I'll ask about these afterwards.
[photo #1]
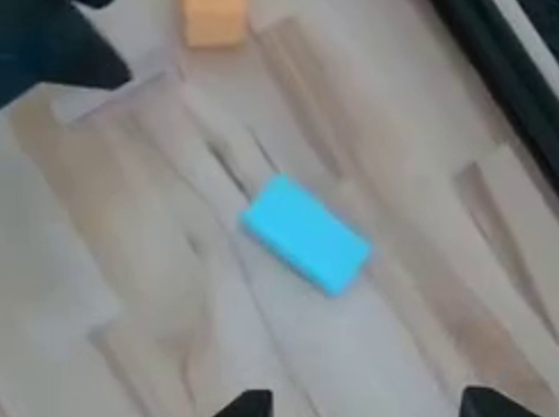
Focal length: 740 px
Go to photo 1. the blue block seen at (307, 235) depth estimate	36 centimetres
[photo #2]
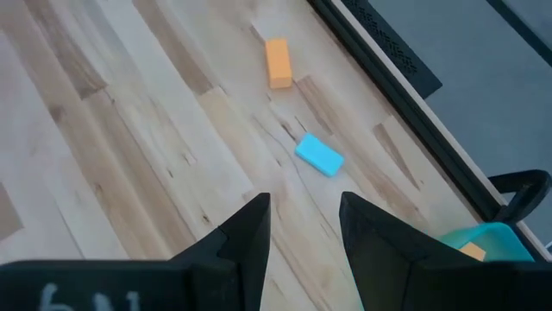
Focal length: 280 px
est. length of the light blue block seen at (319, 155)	6 centimetres
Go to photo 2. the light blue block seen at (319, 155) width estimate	3 centimetres
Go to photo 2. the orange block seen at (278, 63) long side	7 centimetres
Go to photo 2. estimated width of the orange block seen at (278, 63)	3 centimetres
